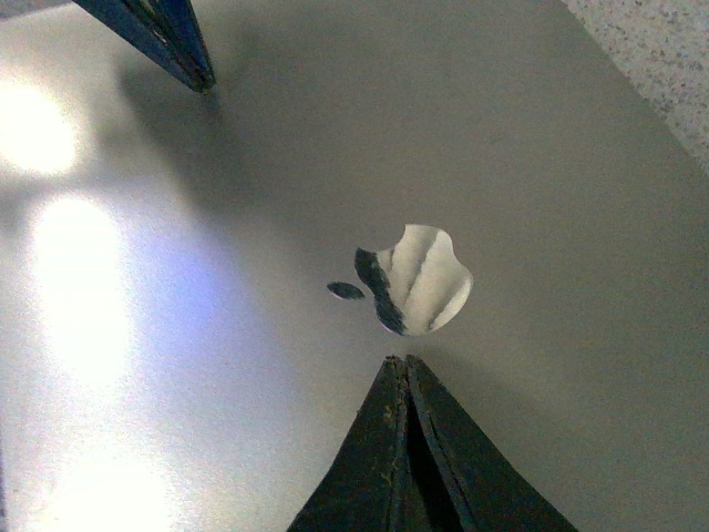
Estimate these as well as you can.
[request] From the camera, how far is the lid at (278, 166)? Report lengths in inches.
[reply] 5.0 in
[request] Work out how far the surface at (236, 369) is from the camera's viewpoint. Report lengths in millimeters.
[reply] 102 mm
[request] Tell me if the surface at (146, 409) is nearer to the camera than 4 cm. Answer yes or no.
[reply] no
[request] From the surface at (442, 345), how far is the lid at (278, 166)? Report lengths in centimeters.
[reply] 6.8 cm
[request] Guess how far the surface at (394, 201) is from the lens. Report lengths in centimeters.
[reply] 12.5 cm
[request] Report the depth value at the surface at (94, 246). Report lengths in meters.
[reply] 0.114 m
